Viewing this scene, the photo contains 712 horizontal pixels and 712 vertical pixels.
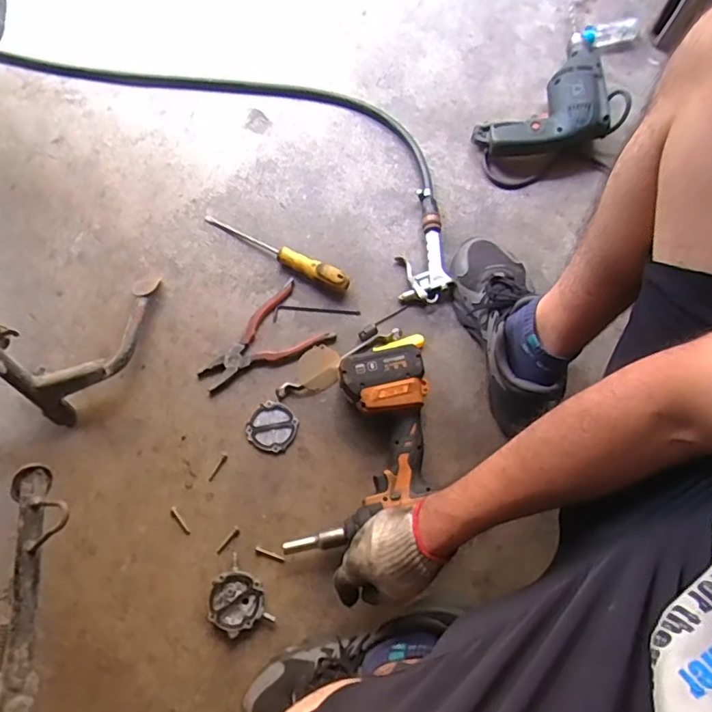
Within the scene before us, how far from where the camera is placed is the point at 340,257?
818 mm

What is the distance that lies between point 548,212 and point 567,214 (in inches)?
1.21

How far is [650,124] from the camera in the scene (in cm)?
41.3

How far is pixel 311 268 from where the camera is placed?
30.70 inches

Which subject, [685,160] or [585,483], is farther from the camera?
[585,483]

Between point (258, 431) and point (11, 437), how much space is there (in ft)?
1.132

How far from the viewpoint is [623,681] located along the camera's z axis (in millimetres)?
298

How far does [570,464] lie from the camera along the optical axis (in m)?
0.423

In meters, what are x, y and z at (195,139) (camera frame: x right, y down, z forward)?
(-0.266, -0.359, 0.885)

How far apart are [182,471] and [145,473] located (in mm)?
51

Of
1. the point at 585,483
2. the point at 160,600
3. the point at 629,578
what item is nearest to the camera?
the point at 629,578

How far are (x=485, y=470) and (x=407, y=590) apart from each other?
0.468ft

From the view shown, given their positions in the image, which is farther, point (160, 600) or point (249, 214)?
point (249, 214)

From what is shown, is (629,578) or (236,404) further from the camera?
(236,404)

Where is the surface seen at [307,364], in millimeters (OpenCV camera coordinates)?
(-66, 12, 735)

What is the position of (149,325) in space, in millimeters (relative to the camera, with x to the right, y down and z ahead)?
(-302, -45, 782)

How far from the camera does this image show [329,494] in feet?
2.321

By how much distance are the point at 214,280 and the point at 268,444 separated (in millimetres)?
267

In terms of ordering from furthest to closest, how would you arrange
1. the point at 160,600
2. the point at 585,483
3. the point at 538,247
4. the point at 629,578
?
1. the point at 538,247
2. the point at 160,600
3. the point at 585,483
4. the point at 629,578

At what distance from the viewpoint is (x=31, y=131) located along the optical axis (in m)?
0.898

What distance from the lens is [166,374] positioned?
29.88 inches

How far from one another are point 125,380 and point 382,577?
0.467 meters

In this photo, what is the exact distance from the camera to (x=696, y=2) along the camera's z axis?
0.877 meters
